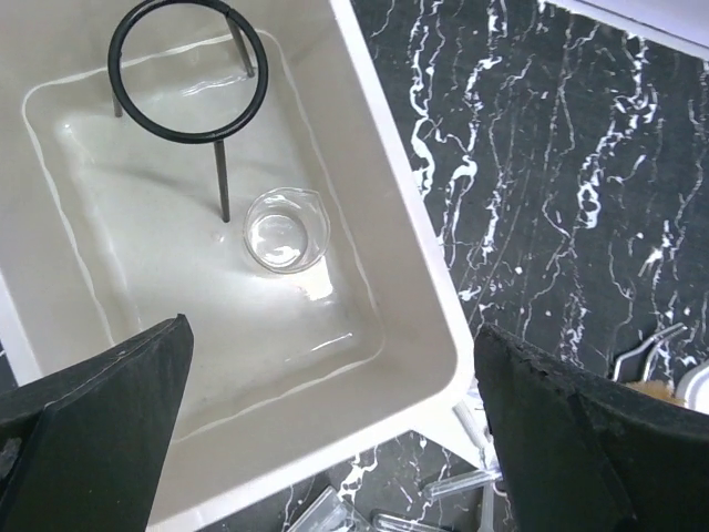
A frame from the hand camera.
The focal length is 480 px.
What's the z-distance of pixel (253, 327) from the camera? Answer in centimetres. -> 37.2
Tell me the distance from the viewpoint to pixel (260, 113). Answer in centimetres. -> 38.1
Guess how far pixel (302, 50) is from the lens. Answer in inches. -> 12.3
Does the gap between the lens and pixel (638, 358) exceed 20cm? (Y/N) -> Y
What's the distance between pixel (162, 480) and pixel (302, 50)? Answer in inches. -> 10.8
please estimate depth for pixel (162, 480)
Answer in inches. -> 10.3
